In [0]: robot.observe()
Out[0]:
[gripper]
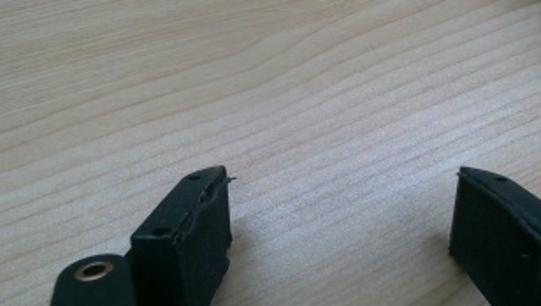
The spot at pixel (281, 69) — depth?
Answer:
Approximately 14.3 cm
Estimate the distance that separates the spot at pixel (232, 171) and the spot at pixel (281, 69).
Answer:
Approximately 4.6 cm
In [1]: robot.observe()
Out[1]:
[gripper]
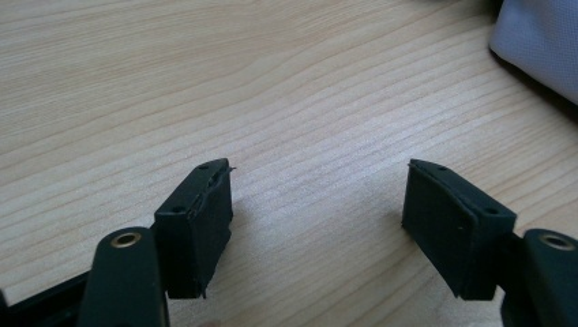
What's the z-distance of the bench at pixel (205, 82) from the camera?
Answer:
Approximately 14.2 cm
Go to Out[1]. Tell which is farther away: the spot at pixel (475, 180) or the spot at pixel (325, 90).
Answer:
The spot at pixel (325, 90)
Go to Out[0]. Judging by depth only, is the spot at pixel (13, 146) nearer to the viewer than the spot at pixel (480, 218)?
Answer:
Nope
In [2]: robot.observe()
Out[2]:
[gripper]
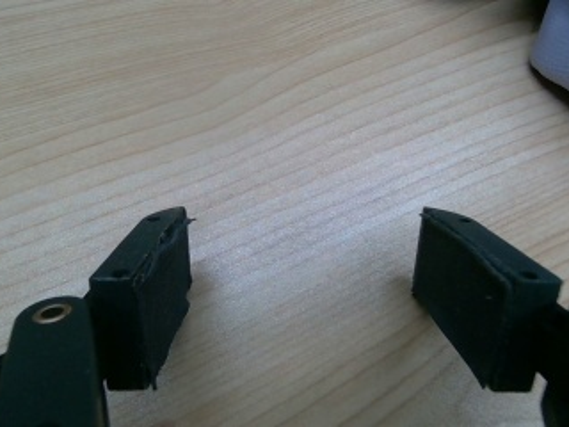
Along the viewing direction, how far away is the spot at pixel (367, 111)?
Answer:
Approximately 14.2 cm
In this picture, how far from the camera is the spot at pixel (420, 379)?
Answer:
Approximately 9.7 cm
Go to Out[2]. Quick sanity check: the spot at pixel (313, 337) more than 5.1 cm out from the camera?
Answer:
Yep
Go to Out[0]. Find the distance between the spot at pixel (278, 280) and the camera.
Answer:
Approximately 10.1 cm
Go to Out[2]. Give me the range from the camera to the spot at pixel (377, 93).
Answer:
Approximately 14.7 cm
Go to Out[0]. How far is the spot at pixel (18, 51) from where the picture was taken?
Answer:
Approximately 15.8 cm
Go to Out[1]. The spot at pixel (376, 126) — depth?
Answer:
Approximately 12.8 cm
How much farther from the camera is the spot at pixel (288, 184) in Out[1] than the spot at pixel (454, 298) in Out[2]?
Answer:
3.5 cm
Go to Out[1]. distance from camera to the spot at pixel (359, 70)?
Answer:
Approximately 14.5 cm
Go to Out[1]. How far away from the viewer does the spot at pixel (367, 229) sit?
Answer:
Approximately 10.5 cm
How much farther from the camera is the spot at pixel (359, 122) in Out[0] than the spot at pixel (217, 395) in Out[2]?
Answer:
3.4 cm
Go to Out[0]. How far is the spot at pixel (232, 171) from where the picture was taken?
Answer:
Approximately 12.1 cm
